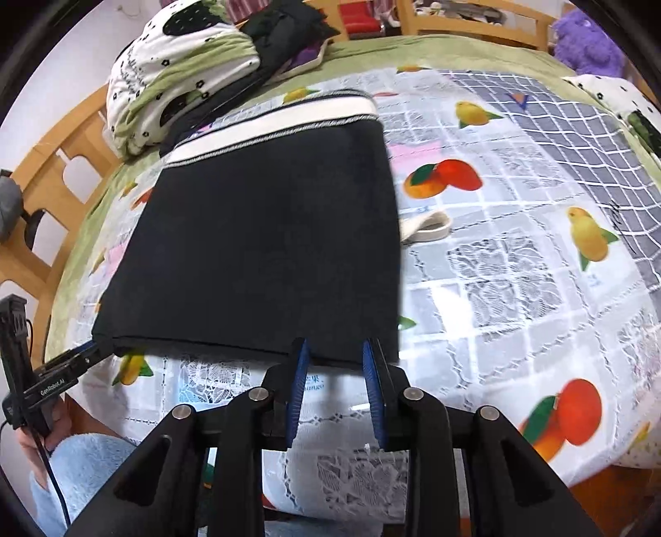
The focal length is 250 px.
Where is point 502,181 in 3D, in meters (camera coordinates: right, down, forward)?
(0.168, -0.100, 0.200)

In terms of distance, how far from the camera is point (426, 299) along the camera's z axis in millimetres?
170

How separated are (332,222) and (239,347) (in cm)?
10.5

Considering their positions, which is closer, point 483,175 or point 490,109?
point 483,175

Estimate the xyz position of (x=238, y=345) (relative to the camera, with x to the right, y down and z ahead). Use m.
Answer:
(-0.062, 0.041, 0.150)

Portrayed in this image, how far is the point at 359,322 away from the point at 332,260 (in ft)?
0.146

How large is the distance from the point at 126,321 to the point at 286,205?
0.630ft

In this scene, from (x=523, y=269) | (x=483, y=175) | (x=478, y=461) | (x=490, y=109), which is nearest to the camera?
(x=478, y=461)

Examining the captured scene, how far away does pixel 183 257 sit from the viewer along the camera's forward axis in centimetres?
20.0

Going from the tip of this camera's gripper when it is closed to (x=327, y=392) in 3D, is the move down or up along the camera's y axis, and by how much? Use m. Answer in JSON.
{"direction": "down", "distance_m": 0.036}

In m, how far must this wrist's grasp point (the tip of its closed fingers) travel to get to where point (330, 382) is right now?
0.043

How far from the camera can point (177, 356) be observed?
0.197 meters

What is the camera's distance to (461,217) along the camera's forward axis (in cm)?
19.3

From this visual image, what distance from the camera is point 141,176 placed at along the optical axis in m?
0.479

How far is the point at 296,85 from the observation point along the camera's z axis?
18.98 inches

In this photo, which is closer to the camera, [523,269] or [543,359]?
[543,359]

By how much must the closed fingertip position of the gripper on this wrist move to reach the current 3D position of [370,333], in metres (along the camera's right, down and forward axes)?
(0.020, -0.006, 0.021)

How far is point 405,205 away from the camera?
21.5 centimetres

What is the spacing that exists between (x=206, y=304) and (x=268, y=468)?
12.6 cm

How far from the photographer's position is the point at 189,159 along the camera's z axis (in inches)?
10.26

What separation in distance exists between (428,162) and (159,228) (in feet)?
0.995

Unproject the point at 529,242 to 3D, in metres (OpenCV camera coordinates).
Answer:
(0.158, -0.032, 0.162)

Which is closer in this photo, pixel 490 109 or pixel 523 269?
pixel 523 269

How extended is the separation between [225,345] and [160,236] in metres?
0.167

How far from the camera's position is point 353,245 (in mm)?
168

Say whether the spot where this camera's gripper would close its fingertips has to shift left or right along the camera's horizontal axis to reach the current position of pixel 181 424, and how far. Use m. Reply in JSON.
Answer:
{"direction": "left", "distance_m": 0.048}

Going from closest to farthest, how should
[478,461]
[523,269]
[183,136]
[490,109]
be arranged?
[478,461], [523,269], [490,109], [183,136]
